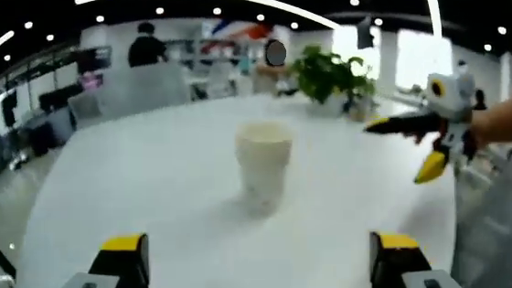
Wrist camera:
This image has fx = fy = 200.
Hit the potted green plant at (335,79) sideways toward the farthest side edge of the frame. Which way is that, left or right?
[A] left [B] right
=> A
Drag the potted green plant at (335,79) horizontally toward the nearest side edge of the frame. Which of its sides is at the front, left or right?
[A] right [B] left
=> A
If you rotated this photo by 180 degrees, would the potted green plant at (335,79) be the lower of the two, compared with the cream paper cup at (261,161)?
[A] yes [B] no
=> A
With only the camera's flash lighting them and equally reflective surfaces, which should I tell someone will look dimmer, the potted green plant at (335,79) or the cream paper cup at (261,161)?
[A] the potted green plant [B] the cream paper cup
=> A
Under the convention that brightness falls off with distance from the lens in a depth image, which object shows up more dimly, the cream paper cup at (261,161) or the potted green plant at (335,79)?
[A] the cream paper cup [B] the potted green plant
=> B
